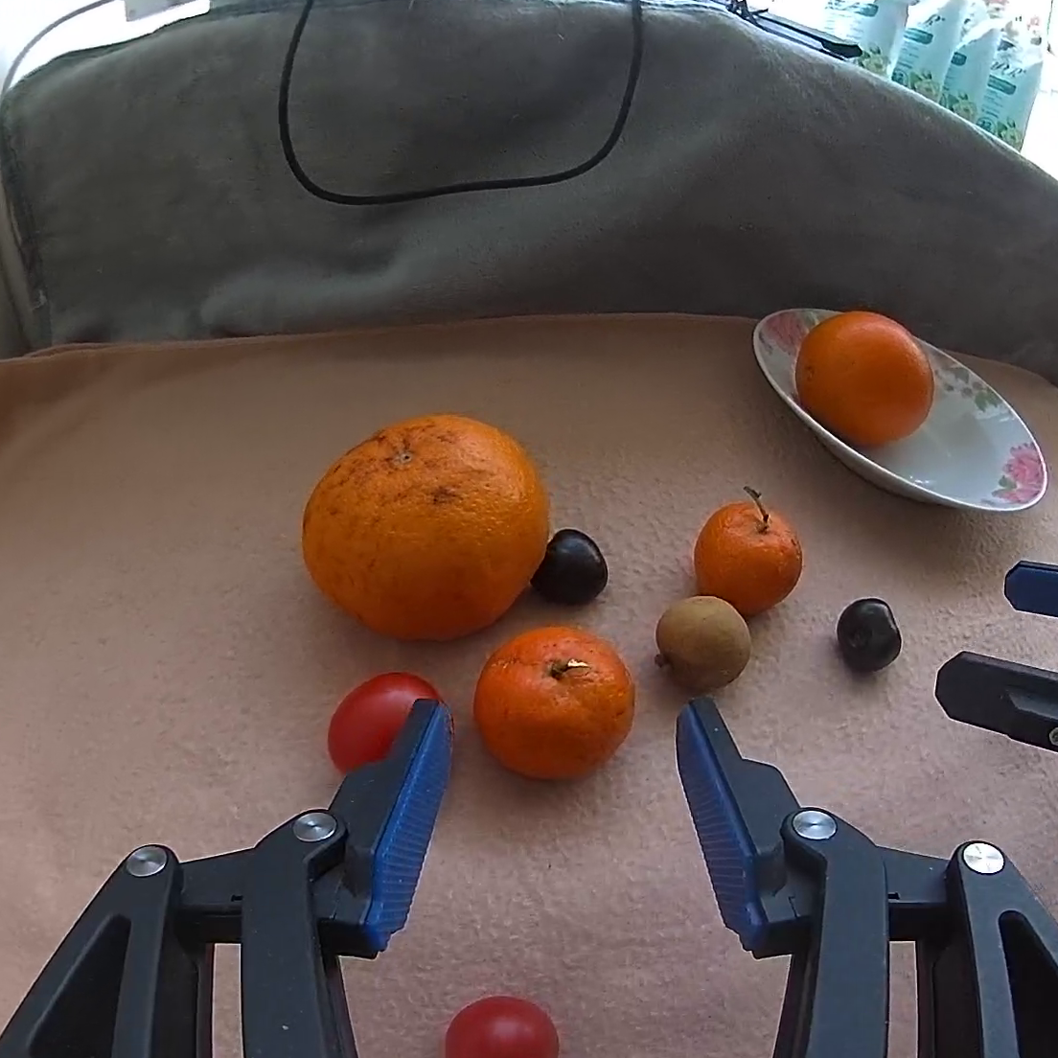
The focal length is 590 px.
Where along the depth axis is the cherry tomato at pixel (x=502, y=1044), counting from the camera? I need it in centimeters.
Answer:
About 8.8 centimeters.
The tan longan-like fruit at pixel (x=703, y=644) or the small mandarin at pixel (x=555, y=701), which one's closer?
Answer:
The small mandarin is the nearer one.
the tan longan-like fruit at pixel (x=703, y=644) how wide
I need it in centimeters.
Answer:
I'd put it at 2.7 centimeters.
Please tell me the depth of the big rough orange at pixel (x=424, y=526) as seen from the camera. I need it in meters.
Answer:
Close to 0.146 meters.
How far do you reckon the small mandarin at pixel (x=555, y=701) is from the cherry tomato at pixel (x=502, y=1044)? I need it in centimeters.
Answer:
~8.0 centimeters
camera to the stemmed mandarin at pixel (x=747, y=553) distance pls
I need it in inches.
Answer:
It's about 7.0 inches away.
